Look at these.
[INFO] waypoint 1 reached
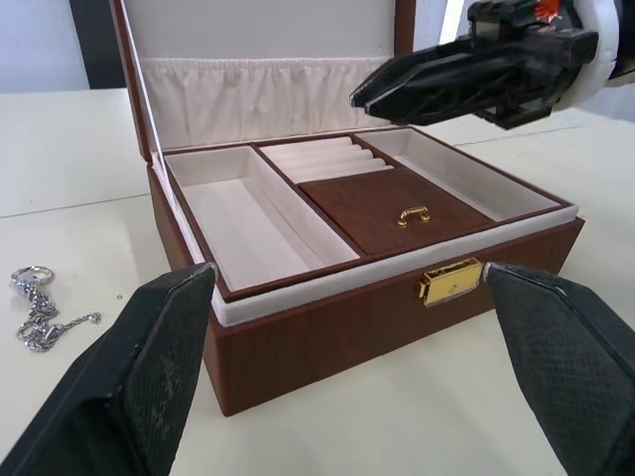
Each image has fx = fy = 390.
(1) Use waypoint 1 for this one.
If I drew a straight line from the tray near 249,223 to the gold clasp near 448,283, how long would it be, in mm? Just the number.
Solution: 134
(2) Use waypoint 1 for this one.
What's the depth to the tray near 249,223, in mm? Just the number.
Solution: 260
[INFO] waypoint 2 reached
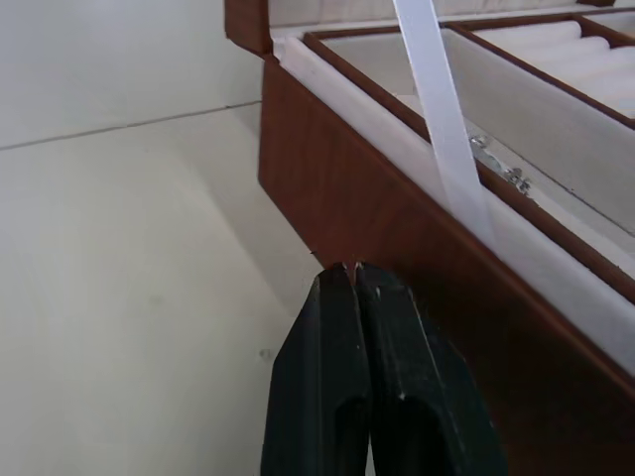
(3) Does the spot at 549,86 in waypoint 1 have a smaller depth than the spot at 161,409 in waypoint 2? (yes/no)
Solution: no
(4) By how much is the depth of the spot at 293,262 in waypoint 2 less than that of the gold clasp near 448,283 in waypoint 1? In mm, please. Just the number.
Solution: 47
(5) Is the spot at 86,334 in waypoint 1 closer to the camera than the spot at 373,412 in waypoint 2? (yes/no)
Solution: no
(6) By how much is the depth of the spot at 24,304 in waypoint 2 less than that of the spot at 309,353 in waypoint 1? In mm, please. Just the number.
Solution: 56
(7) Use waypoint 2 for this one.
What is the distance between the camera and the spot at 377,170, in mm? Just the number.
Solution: 97
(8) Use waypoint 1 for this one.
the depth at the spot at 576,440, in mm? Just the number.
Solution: 68
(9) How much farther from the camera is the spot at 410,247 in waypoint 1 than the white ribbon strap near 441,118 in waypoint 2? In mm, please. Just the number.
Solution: 104
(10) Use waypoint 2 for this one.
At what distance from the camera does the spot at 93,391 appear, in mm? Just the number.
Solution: 100
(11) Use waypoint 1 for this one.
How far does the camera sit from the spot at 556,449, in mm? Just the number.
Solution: 74
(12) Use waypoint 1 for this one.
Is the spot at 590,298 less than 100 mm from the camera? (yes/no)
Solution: yes
